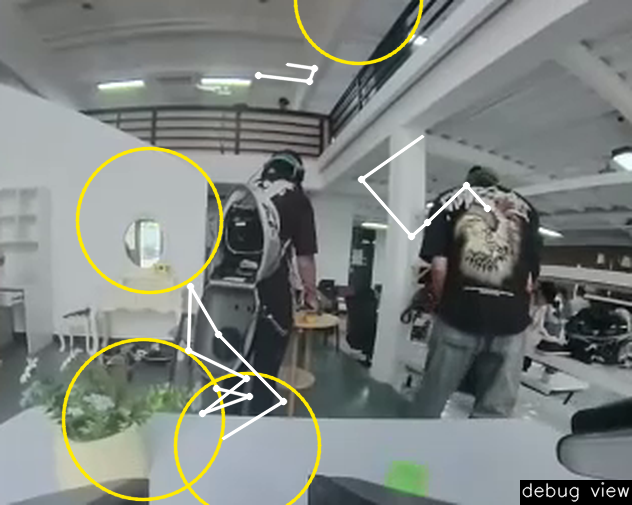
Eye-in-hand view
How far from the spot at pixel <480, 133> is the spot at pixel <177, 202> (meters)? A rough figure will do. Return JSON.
{"estimate_m": 3.4}
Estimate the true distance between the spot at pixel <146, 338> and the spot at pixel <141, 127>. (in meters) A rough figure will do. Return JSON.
{"estimate_m": 3.6}
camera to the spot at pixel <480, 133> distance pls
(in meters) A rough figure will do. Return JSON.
{"estimate_m": 3.4}
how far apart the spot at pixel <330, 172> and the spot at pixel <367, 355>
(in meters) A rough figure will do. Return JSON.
{"estimate_m": 2.8}
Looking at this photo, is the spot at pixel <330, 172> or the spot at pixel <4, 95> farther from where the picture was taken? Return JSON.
{"estimate": "spot at pixel <330, 172>"}
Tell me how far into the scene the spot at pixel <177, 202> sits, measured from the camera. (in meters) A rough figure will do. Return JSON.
{"estimate_m": 3.3}
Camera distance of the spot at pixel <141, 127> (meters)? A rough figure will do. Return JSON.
{"estimate_m": 4.5}
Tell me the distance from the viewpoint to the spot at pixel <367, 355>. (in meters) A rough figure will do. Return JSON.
{"estimate_m": 3.7}
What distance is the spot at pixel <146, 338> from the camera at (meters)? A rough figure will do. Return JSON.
{"estimate_m": 2.8}
